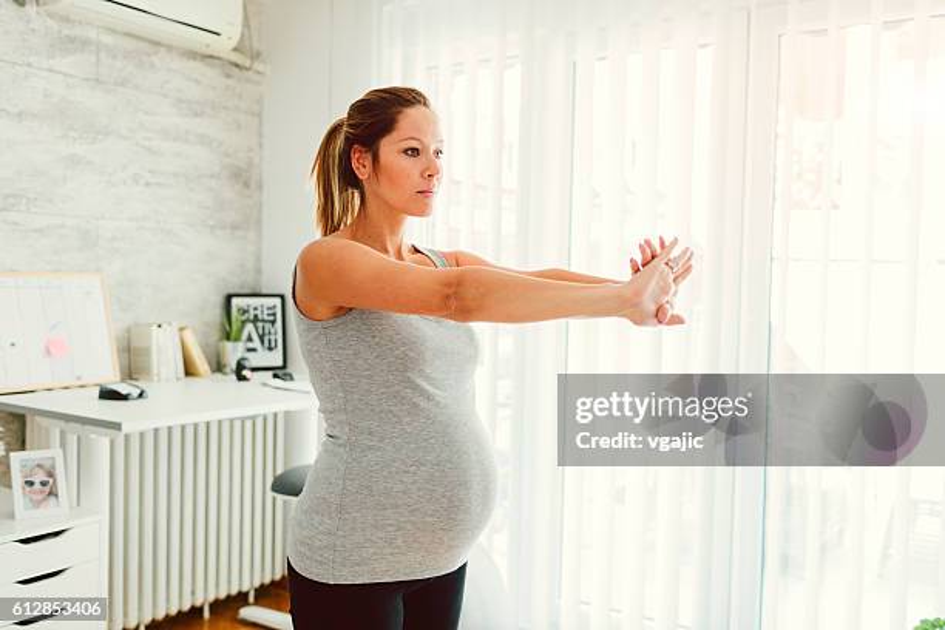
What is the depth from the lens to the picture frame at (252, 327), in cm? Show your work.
Edges: (255, 292), (255, 370)
Physical span parallel to the image plane ≈ 30.3 cm
Span in pixels = 370 - 292 = 78 px
Focal length ≈ 900 px
Depth = focal length · physical span / span in pixels = 900 · 30.3 / 78 = 349.6 cm
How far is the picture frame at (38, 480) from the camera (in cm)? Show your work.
Edges: (35, 450), (41, 517)
Physical span parallel to the image plane ≈ 18.3 cm
Span in pixels = √((41 - 35)² + (517 - 450)²) = 67 px
Depth = focal length · physical span / span in pixels = 900 · 18.3 / 67 = 245.8 cm
